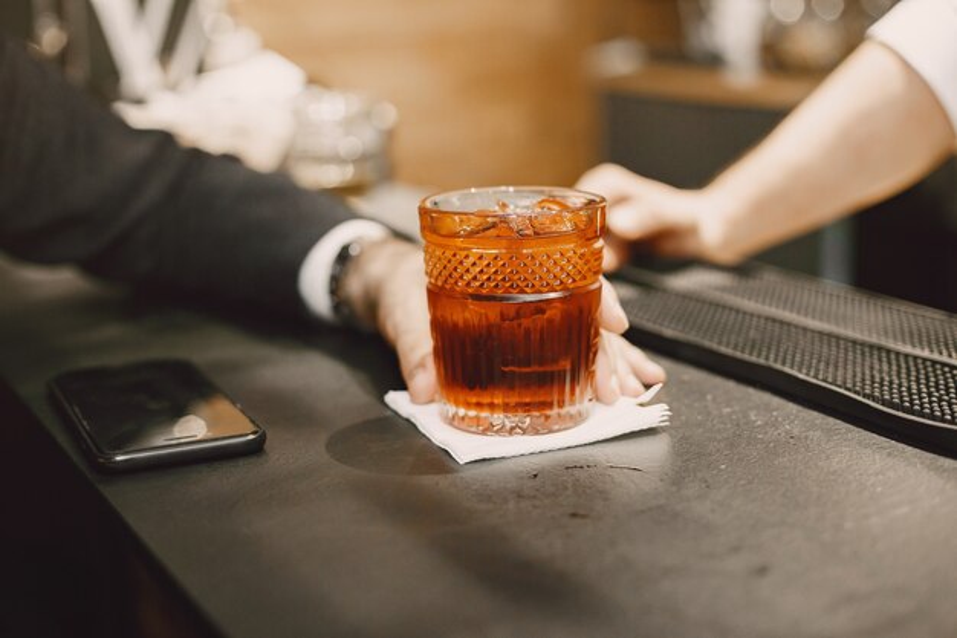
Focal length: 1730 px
Prompt: How wide must the gripper open to fit around the amber cocktail?
A: 150 mm
B: 74 mm
Response: B

Prompt: How wide must the gripper open to fit around the glass jar in background located at column 340, row 139?
A: 180 mm
B: 128 mm
C: 91 mm
D: 253 mm
Response: C

Prompt: What is the length of the amber cocktail at its widest or tallest, whichever is longer?
A: 108 mm
B: 67 mm
Response: A

Prompt: Length of the straight line joining the white shirt cuff located at column 326, row 260 and the amber cocktail located at column 514, row 303?
A: 1726 mm
B: 881 mm
C: 450 mm
D: 230 mm
Response: D

Prompt: Which sits further from the lens, the white shirt cuff located at column 326, row 260 or the black smartphone?
A: the black smartphone
B: the white shirt cuff
Response: B

Prompt: Please give distance of the glass jar in background located at column 340, row 139 from the white paper napkin located at column 532, row 442.
A: 703 mm
B: 363 mm
Response: A

Prompt: From the camera, how far is the glass jar in background located at column 340, row 139?
A: 2511 mm
B: 1413 mm
Response: B

